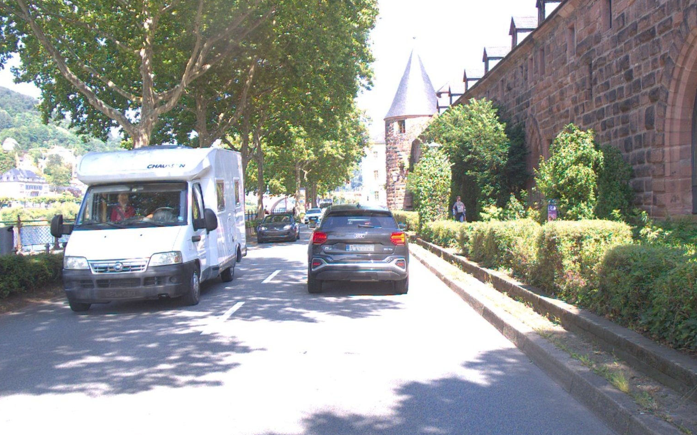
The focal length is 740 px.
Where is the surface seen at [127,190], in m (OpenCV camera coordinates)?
(-3.76, -0.44, 12.77)

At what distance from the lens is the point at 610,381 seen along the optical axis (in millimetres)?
5803

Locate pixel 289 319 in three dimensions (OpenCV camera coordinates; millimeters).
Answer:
(-796, 1327, 10148)

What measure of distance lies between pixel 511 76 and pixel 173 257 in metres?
30.7

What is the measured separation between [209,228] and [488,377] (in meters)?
6.74

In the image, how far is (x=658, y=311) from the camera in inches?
238

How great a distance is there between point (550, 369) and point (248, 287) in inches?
326

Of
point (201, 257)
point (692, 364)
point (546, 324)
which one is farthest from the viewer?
point (201, 257)

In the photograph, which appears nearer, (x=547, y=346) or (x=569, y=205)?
(x=547, y=346)

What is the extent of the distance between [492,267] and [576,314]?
6.17m

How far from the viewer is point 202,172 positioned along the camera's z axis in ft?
41.6

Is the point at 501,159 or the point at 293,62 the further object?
the point at 293,62

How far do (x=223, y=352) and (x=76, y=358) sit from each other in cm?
151

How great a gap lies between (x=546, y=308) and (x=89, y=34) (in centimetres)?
2942

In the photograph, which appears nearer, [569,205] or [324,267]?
[324,267]

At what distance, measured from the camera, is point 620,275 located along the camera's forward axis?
7051mm

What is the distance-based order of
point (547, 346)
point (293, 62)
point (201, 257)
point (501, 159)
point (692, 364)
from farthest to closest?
point (293, 62), point (501, 159), point (201, 257), point (547, 346), point (692, 364)

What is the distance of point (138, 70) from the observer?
32.1 metres

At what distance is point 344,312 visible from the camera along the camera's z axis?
10.8 m

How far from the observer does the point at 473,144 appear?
3610 cm

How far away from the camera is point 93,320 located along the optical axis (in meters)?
10.9

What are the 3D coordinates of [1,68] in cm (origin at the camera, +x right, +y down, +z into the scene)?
(-1435, -588, 3104)

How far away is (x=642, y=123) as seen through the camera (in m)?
22.2
